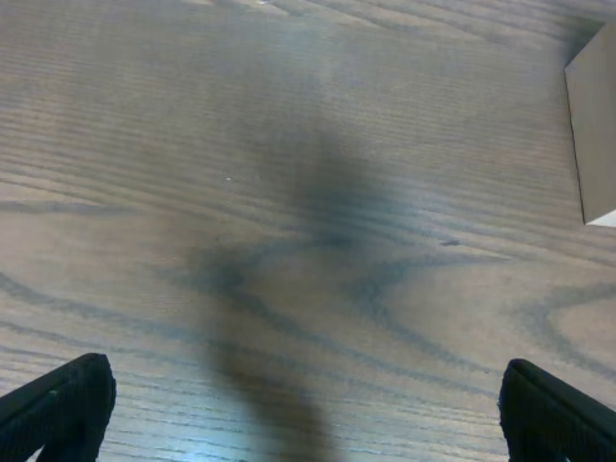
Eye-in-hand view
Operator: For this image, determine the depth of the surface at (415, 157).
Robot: 295 millimetres
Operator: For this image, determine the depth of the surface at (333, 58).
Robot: 319 millimetres
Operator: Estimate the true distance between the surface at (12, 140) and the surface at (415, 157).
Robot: 278 millimetres
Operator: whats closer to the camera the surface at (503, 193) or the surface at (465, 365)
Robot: the surface at (465, 365)
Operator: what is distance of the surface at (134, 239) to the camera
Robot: 263 millimetres
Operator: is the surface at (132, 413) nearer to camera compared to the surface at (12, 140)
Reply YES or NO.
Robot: YES
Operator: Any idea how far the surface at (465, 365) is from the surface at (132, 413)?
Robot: 194 millimetres
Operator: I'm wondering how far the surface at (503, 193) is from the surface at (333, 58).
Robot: 160 millimetres
